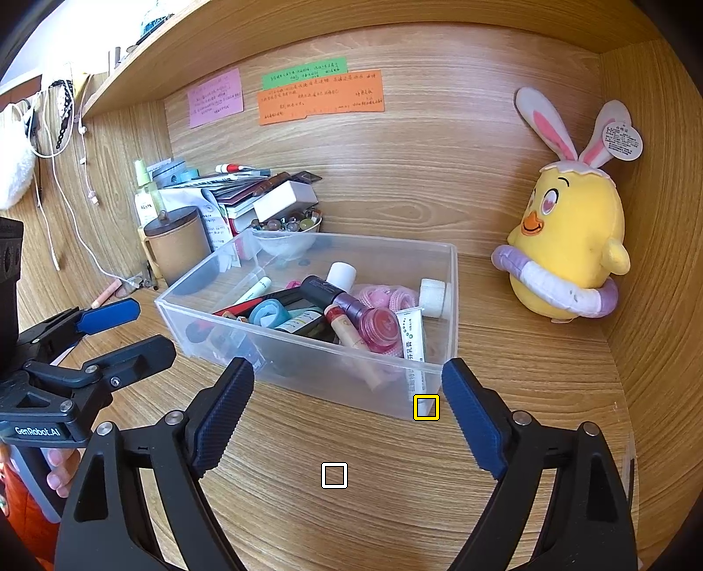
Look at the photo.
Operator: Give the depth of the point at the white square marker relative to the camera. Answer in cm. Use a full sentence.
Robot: Relative to the camera, the point at the white square marker sits at a depth of 15.5 centimeters.
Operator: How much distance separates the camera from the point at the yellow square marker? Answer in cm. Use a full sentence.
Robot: Along the camera's viewing axis, the point at the yellow square marker is 17.0 centimeters out.
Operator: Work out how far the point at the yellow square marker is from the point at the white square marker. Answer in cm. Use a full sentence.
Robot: In the real scene, the point at the yellow square marker and the point at the white square marker are separated by 8.0 centimeters, point to point.
